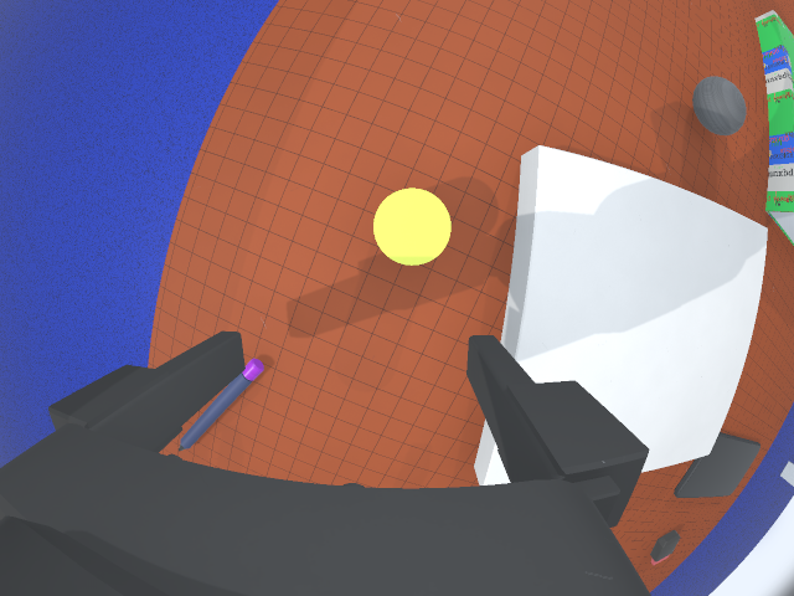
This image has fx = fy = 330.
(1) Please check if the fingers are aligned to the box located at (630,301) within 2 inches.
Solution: No.
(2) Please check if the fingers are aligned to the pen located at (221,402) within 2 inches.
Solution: No.
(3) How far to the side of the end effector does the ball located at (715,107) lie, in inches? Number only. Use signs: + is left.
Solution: -9
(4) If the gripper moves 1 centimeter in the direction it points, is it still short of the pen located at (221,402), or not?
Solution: Yes.
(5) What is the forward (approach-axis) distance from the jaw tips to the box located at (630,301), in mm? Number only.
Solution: 6
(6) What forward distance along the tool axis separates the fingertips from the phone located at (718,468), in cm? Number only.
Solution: 3
